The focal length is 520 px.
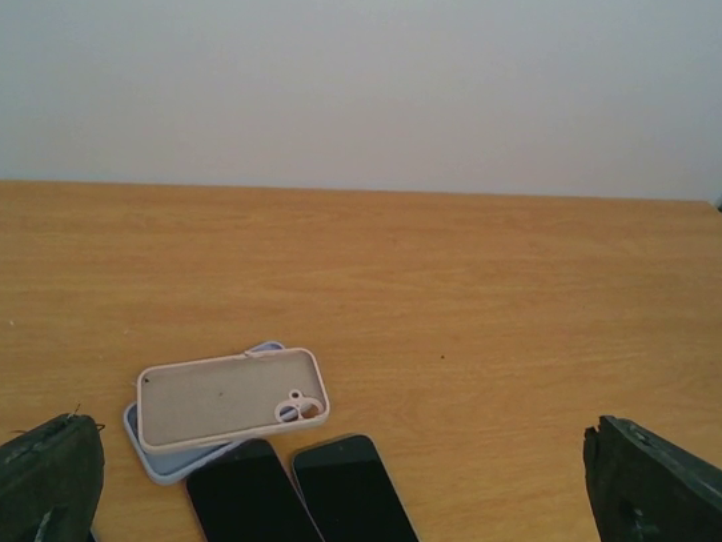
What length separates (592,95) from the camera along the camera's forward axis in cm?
70.6

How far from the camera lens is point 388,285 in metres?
0.597

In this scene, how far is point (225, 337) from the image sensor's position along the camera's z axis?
49.6cm

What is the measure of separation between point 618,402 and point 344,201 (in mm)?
400

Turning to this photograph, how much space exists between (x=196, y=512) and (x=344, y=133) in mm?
468

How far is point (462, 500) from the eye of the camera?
42.4cm

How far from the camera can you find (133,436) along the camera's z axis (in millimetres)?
397

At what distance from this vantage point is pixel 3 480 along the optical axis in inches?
2.68

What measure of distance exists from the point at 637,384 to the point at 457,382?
201 mm

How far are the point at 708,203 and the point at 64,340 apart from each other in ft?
3.238

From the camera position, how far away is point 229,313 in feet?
1.707

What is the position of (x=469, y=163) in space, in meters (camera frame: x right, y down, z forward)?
(0.154, -0.154, 0.744)

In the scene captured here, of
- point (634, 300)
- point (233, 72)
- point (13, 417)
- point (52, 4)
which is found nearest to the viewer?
point (13, 417)

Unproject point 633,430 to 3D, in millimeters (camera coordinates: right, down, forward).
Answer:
(45, 26, 87)

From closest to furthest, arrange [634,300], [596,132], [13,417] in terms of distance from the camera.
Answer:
[13,417] → [634,300] → [596,132]

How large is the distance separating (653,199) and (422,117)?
0.463m

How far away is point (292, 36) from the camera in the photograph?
564 millimetres

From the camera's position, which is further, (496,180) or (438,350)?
(496,180)

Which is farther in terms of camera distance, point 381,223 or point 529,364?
point 381,223

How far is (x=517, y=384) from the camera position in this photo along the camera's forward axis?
0.525 m

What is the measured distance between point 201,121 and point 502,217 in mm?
428

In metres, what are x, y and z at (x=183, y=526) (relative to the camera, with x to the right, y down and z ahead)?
(-0.126, 0.181, 0.366)
